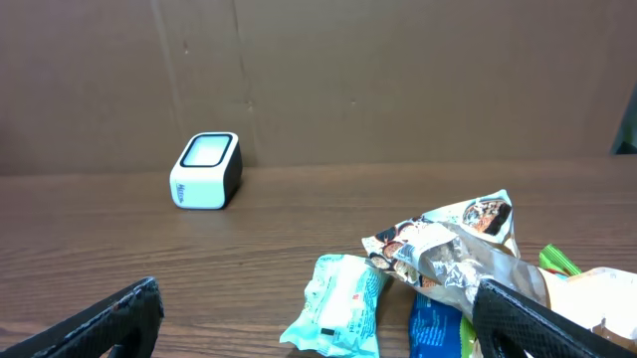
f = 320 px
Operator: How much distance lies between the teal packet at [337, 305] and the spot at [541, 339], point to point? Roughly is fine.
Robot: Just about 9 in.
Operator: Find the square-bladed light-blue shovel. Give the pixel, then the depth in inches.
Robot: This image doesn't seem to have a square-bladed light-blue shovel in it.
Operator: Compared with the spot at [466, 298], is the spot at [213, 262] closer to the camera? Yes or no?
Robot: no
Operator: Find the scanner. Give the pixel, then the depth in inches.
Robot: [206, 172], 19 in
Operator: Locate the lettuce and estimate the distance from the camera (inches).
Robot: I can't spot any lettuce.
Operator: Determine the distance from the spot at [539, 90] to the spot at [351, 70]. Roughly is fine.
Robot: The distance is about 13 in.
